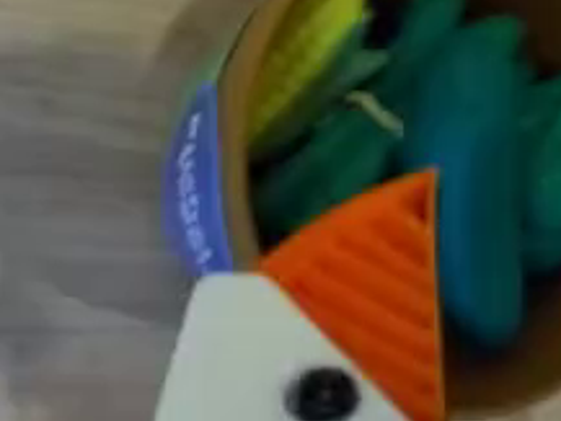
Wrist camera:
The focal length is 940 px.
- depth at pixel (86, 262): 30.1 centimetres
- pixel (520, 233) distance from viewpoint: 26.8 centimetres
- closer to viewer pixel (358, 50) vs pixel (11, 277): Pixel (358, 50)
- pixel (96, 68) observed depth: 30.0 centimetres
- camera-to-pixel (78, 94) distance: 29.8 centimetres
